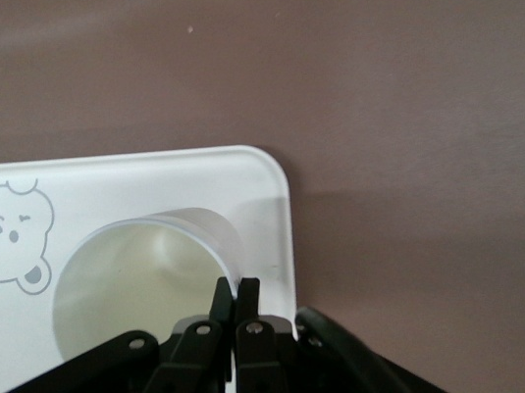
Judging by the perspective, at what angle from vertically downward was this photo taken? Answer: roughly 10°
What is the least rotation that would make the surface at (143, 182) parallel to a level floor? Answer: roughly 1°
